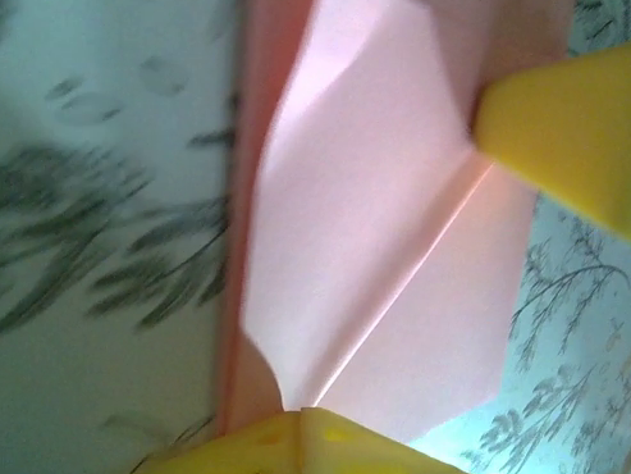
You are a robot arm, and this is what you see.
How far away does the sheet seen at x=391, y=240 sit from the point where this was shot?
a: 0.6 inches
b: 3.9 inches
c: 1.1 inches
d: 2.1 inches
b
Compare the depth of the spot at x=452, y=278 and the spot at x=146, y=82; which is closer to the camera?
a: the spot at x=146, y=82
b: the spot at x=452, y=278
a
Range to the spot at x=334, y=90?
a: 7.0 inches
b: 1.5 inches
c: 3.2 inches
c
